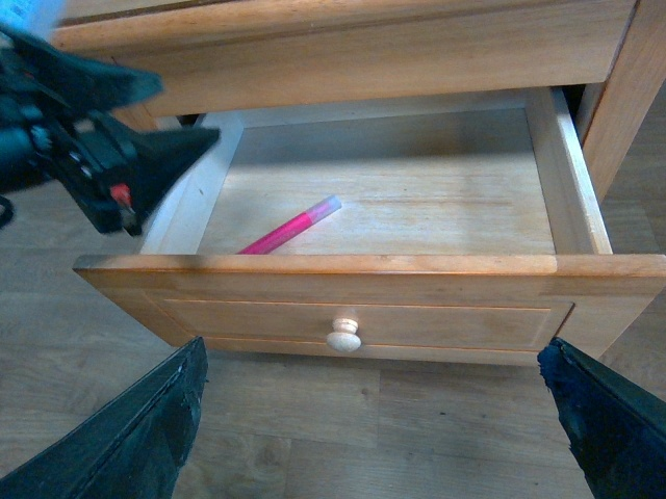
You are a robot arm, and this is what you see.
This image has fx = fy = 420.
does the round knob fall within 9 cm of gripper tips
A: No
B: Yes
A
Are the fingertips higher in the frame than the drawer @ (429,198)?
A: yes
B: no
B
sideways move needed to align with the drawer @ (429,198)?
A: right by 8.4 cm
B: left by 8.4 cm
A
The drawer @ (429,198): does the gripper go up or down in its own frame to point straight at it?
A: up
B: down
B
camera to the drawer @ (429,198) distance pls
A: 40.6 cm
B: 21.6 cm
A
